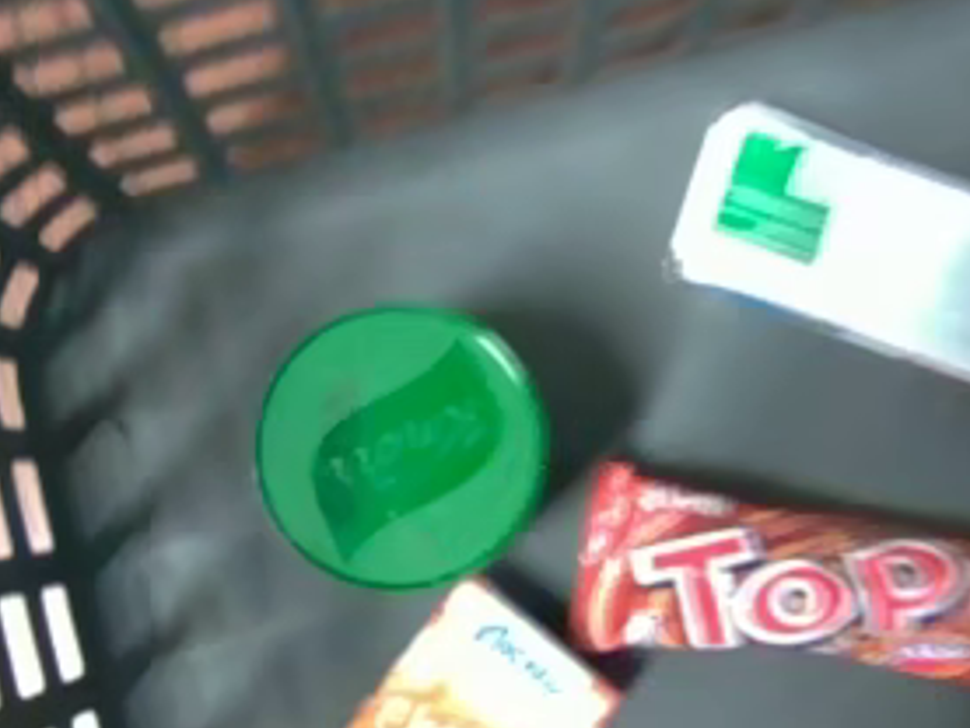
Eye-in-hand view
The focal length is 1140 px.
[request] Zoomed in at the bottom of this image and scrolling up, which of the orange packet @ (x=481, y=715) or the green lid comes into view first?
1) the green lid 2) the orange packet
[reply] 2)
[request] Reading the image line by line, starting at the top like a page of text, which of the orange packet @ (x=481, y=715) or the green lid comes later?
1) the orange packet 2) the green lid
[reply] 1)
